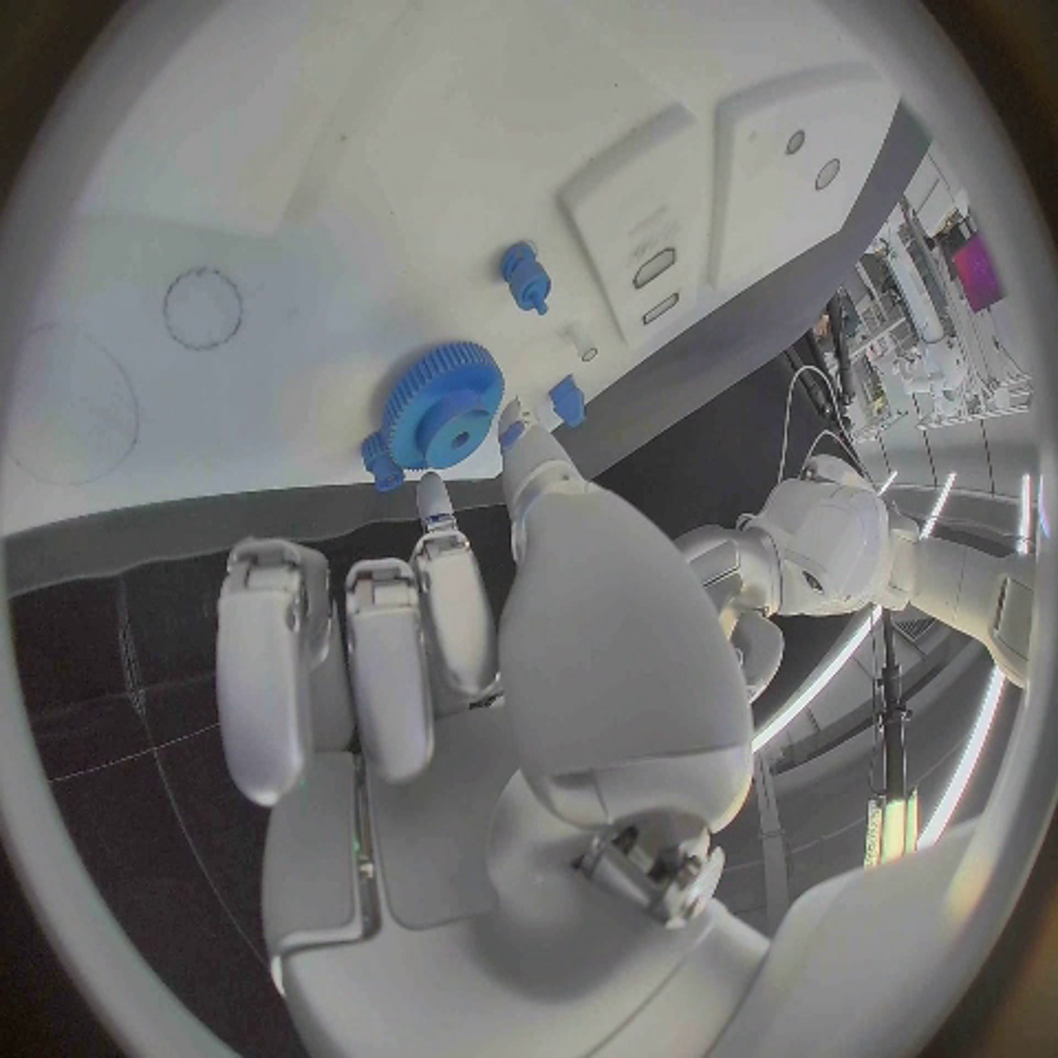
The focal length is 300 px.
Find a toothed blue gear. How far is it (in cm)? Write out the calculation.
Pixel: (439, 413)
Endpoints: (392, 458), (493, 357)
Span in pixels = sqrt((493 - 392)**2 + (458 - 357)**2) = 143 px
Real span ~ 5.9 cm
Depth = focal length * real span / span in pixels = 300 * 5.9 / 143 = 12.4 cm
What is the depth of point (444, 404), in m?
0.120
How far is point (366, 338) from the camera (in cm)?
9.1
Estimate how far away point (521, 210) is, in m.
0.074
